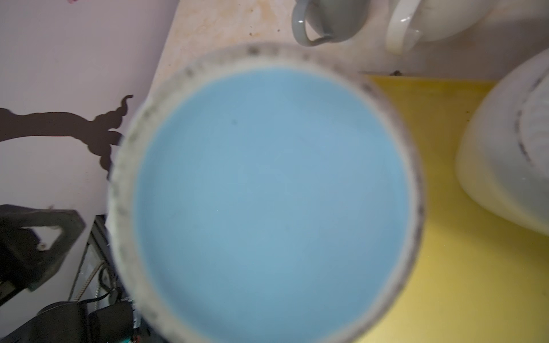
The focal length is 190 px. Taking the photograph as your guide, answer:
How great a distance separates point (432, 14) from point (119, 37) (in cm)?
62.0

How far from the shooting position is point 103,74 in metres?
0.47

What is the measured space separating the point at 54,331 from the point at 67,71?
46.5 centimetres

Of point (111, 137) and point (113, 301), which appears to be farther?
point (111, 137)

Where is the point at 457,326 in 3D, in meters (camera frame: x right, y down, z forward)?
(0.146, 0.117, 0.147)

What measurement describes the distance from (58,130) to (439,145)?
690 mm

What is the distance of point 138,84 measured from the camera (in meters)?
0.53

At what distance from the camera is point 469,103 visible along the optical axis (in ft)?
0.54

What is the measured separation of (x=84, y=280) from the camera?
0.49m

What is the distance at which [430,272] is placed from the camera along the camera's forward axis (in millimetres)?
160

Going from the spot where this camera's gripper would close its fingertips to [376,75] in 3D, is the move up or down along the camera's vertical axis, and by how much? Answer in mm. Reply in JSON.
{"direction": "up", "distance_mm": 141}

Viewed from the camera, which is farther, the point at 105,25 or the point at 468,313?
the point at 105,25

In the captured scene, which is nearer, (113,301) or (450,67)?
(450,67)

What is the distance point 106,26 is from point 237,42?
0.36 m

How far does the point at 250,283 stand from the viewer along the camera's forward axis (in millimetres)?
107

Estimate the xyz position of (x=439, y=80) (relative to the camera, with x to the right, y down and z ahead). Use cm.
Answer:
(15.8, -7.0, 17.4)

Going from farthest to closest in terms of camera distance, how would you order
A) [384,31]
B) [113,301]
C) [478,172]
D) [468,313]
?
[113,301] → [384,31] → [468,313] → [478,172]

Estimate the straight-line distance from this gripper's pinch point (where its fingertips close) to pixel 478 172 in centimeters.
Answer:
12.5

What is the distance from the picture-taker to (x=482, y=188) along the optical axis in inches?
4.45

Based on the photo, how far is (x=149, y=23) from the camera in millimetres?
515

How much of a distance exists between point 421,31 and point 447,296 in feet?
0.70

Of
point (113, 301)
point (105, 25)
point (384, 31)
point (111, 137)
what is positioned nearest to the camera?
point (384, 31)

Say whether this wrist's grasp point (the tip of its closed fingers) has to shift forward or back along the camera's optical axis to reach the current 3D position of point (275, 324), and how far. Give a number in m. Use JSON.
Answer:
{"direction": "back", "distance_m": 0.035}

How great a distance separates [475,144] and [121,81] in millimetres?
663

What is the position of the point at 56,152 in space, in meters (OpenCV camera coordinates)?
(-0.490, -0.022, 0.449)

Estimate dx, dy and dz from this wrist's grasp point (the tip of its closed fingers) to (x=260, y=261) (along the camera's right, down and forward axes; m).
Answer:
(-0.002, 0.001, 0.012)

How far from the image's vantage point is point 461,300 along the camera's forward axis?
0.486 ft
